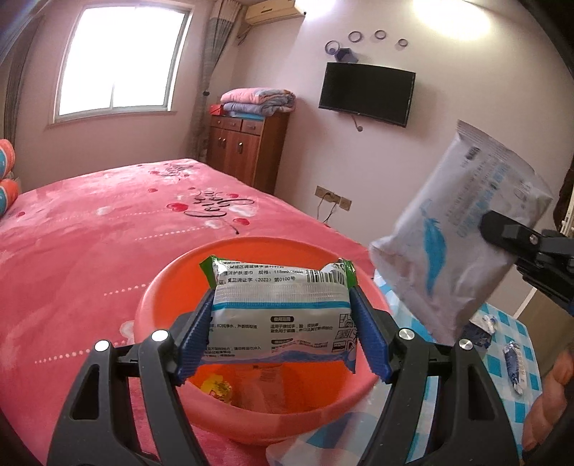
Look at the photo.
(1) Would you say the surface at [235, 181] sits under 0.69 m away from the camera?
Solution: No.
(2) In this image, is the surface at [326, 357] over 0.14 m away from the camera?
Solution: No.
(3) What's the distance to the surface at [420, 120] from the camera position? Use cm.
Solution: 113.7 cm.
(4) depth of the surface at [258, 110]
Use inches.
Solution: 63.1 in.
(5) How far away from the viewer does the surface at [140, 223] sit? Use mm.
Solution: 629 mm.
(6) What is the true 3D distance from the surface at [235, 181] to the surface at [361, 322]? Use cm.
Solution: 113.3 cm.
